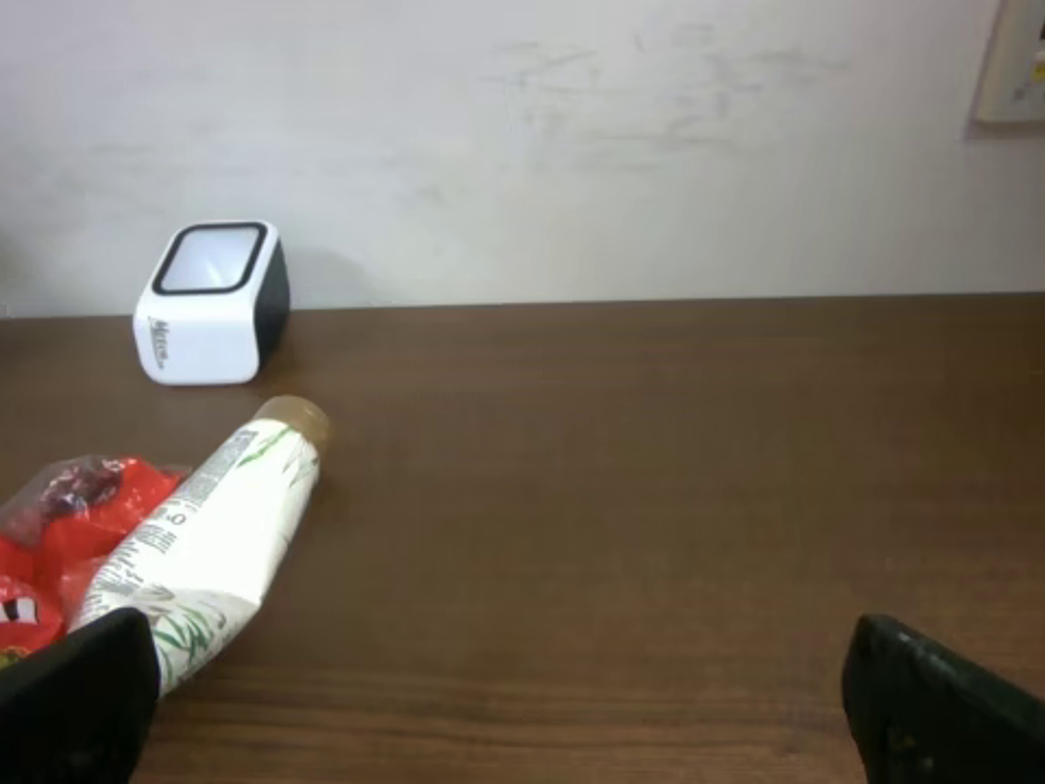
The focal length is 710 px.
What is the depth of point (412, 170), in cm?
58.0
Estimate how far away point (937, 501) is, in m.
0.374
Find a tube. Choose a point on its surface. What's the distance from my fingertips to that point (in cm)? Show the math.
Where the fingertips would meet: pixel (495, 648), depth ≈ 9.5 cm
Tube: pixel (190, 567), depth ≈ 29.6 cm
Ahead = object depth − fingertip depth = 29.6 − 9.5 = 20.1 cm
Right of the fingertips ≈ -12.9 cm
Down from the fingertips ≈ 4.0 cm
Straight-line distance = √(ahead² + right² + down²) = √(20.1² + (-12.9)² + 4.0²) = 24.2 cm
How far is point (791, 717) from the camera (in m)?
0.268
